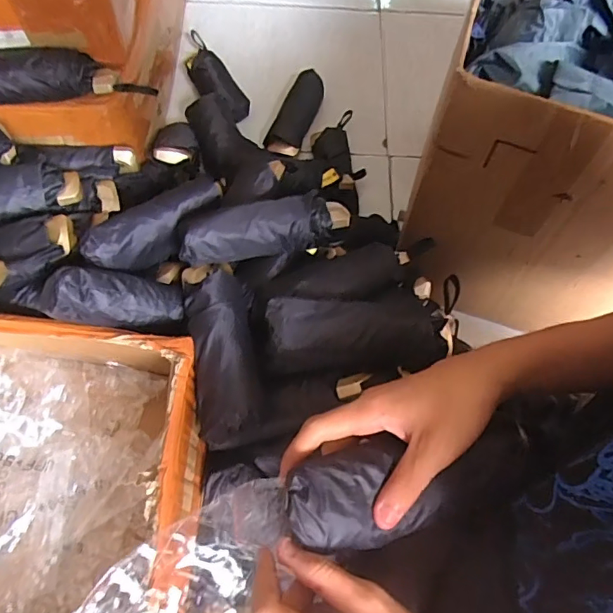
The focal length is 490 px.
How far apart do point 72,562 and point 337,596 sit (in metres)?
0.395

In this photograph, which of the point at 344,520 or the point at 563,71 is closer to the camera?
the point at 344,520

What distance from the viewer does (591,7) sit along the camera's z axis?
446mm

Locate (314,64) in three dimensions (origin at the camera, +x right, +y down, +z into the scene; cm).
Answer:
(1.4, -44.1, 89.5)

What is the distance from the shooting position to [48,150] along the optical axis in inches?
24.00

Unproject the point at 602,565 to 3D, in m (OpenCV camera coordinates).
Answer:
(0.169, 0.148, 0.281)

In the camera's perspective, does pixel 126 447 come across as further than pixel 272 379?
Yes

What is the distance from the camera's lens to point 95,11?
0.559 metres

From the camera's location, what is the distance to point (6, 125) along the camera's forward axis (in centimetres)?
58.2

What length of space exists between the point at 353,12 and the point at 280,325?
83.5 centimetres

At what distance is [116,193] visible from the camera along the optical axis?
23.02 inches

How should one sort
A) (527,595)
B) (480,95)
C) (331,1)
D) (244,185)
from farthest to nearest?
1. (331,1)
2. (244,185)
3. (480,95)
4. (527,595)

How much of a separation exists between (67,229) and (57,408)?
0.705ft

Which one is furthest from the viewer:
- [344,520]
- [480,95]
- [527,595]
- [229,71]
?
[229,71]

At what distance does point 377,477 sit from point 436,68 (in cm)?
83.2

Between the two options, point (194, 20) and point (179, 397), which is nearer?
point (179, 397)

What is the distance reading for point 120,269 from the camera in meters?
0.474

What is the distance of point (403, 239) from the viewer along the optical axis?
55.9 centimetres

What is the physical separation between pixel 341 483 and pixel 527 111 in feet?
1.066

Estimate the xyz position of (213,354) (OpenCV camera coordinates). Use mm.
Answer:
(-84, 43, 442)

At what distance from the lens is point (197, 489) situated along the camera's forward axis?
458 mm

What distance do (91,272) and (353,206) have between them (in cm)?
38.6

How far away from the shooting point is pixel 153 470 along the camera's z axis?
0.406m
